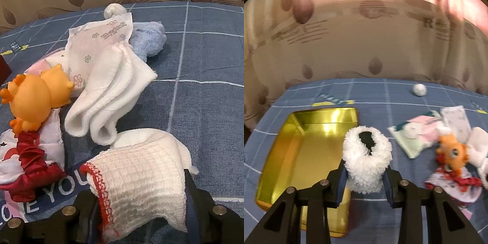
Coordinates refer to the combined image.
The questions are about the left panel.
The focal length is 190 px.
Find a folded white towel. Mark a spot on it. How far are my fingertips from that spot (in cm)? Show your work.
Where the fingertips would meet: pixel (145, 177), depth ≈ 12.9 cm
Folded white towel: pixel (108, 95), depth ≈ 12.8 cm
Forward = object depth − fingertip depth = 12.8 − 12.9 = -0.1 cm
Right of the fingertips ≈ -2.6 cm
Down from the fingertips ≈ -5.7 cm
Total distance = √(forward² + right² + down²) = √((-0.1)² + (-2.6)² + (-5.7)²) = 6.3 cm
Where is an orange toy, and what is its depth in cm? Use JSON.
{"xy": [35, 98], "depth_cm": 15.6}
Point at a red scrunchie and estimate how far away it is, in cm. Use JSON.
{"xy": [30, 163], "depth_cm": 12.8}
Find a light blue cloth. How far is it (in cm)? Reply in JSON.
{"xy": [148, 40], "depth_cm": 20.9}
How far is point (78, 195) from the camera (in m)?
0.09
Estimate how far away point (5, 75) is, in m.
0.29
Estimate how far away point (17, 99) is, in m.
0.14
